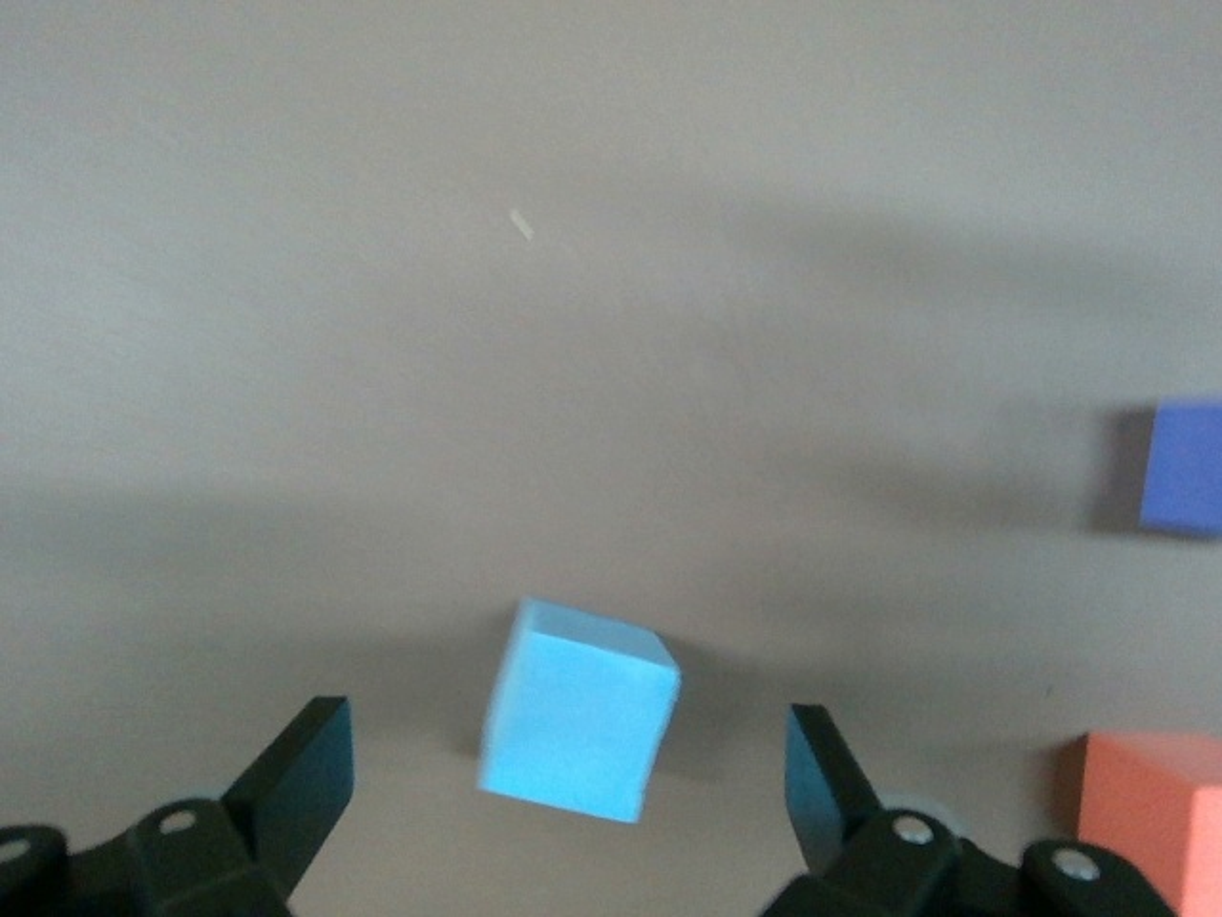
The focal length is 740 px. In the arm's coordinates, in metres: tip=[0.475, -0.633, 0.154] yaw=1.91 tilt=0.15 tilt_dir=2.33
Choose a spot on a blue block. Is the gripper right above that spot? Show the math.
Blue block: pixel (587, 686)
Going straight down, the gripper lands at: (549, 638)
Offset right in the image ≈ 0.013 m
Offset up in the image ≈ -0.017 m
Image right, in the arm's axes = (cos(yaw), sin(yaw)) = (cos(1.91), sin(1.91)) = (-0.333, 0.943)
Image up, in the arm's axes = (-sin(yaw), cos(yaw)) = (-0.943, -0.333)
Move = offset right × image right + offset up × image up = 0.013 × (-0.333, 0.943) + (-0.017) × (-0.943, -0.333) = (0.012, 0.018) m
New position = tip + move = (0.475, -0.633) + (0.012, 0.018) = (0.487, -0.615) m
Distance to move = √(0.012² + 0.018²) = 0.022 m
Lined up (within 0.02 m)? 0.022 ≥ 0.02, so no
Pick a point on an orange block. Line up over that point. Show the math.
Orange block: pixel (1152, 784)
Going straight down, the gripper lands at: (549, 638)
Offset right in the image ≈ 0.250 m
Offset up in the image ≈ -0.078 m
Image right, in the arm's axes = (cos(yaw), sin(yaw)) = (cos(1.91), sin(1.91)) = (-0.333, 0.943)
Image up, in the arm's axes = (-sin(yaw), cos(yaw)) = (-0.943, -0.333)
Move = offset right × image right + offset up × image up = 0.250 × (-0.333, 0.943) + (-0.078) × (-0.943, -0.333) = (-0.010, 0.262) m
New position = tip + move = (0.475, -0.633) + (-0.010, 0.262) = (0.465, -0.371) m
Distance to move = √((-0.010)² + 0.262²) = 0.262 m
Already lined up (within 0.02 m)? 0.262 ≥ 0.02, so no
